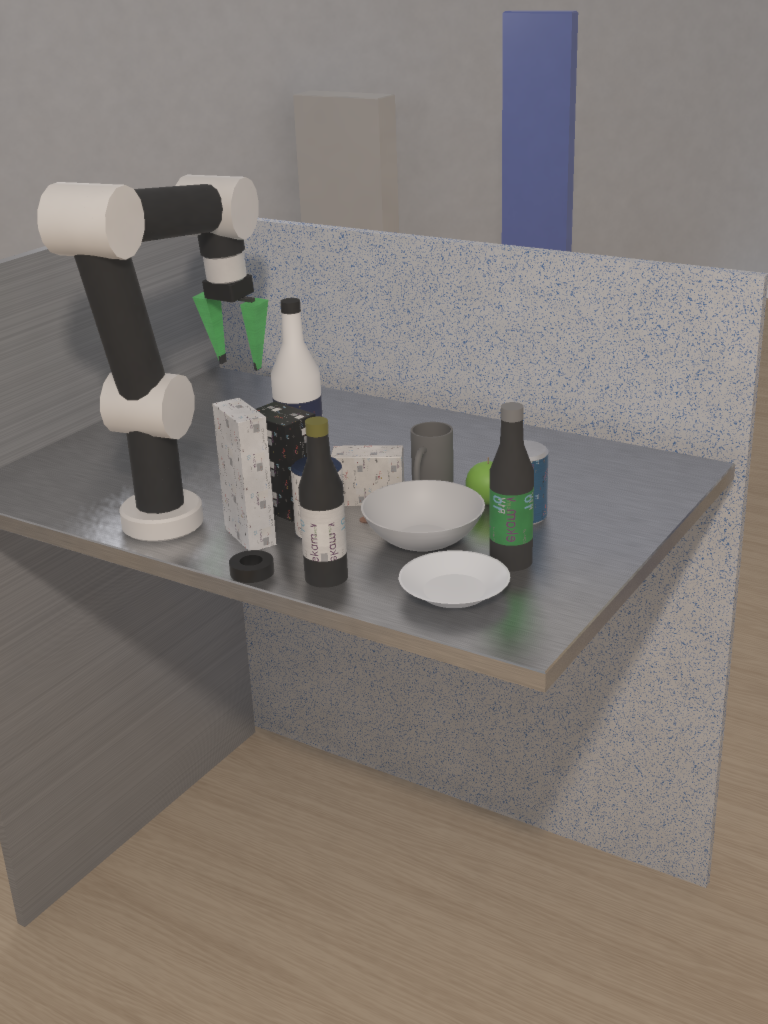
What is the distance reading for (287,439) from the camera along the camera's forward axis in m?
1.84

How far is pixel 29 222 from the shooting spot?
4.86m

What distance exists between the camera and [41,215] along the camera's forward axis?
5.268ft

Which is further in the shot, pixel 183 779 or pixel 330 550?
pixel 183 779

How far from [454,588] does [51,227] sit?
70.1 cm

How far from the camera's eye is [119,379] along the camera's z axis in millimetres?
1757

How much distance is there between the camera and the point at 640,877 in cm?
247.5

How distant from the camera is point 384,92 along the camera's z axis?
5195mm

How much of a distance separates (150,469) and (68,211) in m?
0.40

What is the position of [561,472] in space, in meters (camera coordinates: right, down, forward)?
(0.286, -0.064, 2.023)

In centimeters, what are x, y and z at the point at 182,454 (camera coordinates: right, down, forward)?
(-34.4, -9.8, 214.8)

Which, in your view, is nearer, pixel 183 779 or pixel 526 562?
pixel 526 562

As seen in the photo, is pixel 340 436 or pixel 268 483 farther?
pixel 340 436

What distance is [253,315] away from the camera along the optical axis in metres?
1.99

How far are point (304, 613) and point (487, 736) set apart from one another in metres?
1.02

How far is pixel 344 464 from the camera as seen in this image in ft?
6.26

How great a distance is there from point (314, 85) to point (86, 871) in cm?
353.9
